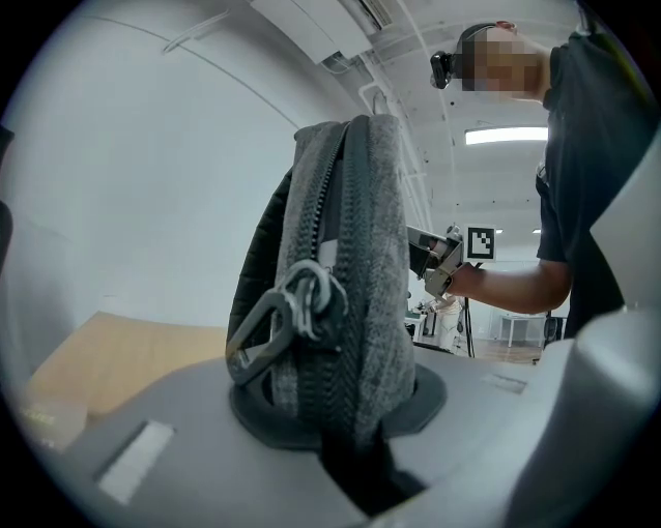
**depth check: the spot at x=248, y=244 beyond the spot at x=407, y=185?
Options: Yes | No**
No

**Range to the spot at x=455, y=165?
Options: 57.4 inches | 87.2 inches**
87.2 inches

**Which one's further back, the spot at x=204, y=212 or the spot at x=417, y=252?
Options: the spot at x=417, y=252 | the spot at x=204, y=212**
the spot at x=204, y=212

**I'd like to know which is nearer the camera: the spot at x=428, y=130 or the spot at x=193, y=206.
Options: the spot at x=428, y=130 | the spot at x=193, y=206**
the spot at x=193, y=206

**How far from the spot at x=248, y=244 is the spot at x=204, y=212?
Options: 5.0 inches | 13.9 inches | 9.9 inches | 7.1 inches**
9.9 inches

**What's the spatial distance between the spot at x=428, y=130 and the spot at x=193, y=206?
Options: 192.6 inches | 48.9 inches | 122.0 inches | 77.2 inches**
122.0 inches

